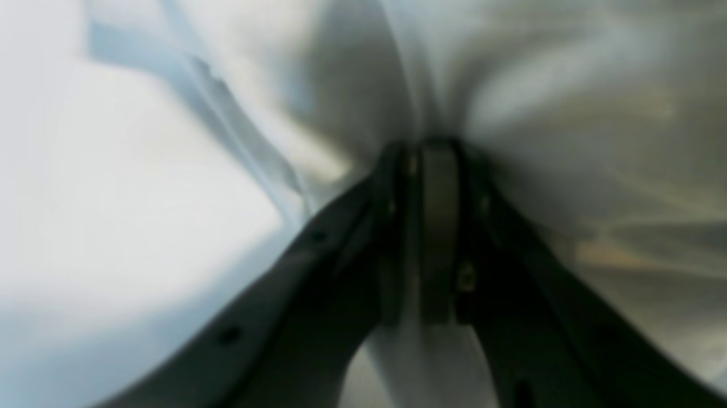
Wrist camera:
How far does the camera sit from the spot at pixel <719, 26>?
around 0.090 m

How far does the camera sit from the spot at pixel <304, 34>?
around 0.111 m

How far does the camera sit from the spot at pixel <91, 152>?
around 0.121 m

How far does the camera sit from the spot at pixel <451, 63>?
around 0.102 m

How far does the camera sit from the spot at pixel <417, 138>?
around 0.110 m

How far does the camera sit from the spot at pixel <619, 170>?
around 0.096 m

